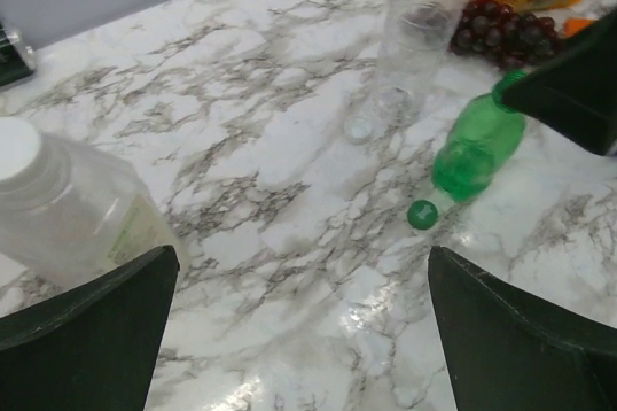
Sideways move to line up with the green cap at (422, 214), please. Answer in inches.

4 inches to the right

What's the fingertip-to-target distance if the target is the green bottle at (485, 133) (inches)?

about 11 inches

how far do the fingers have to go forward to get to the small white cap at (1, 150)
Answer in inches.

about 3 inches

